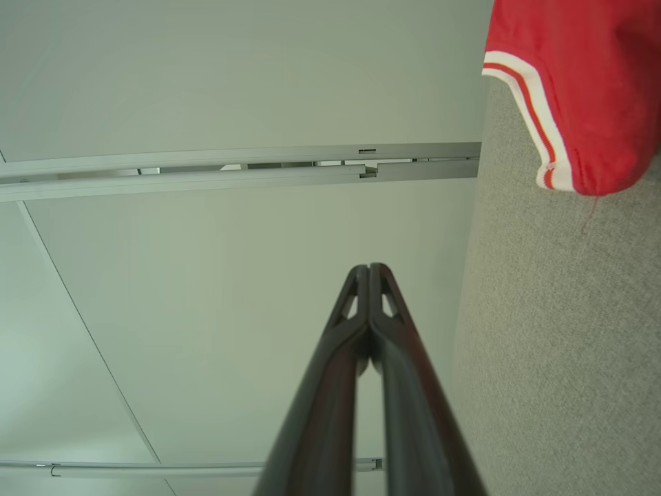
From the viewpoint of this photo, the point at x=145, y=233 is 21.9 inches away.
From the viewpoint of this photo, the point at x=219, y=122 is 18.7 inches away.
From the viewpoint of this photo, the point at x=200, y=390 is 28.3 inches away.
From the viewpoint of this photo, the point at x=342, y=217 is 21.0 inches away.
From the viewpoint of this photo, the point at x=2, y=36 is 17.3 inches away.
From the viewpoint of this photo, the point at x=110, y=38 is 17.2 inches away.
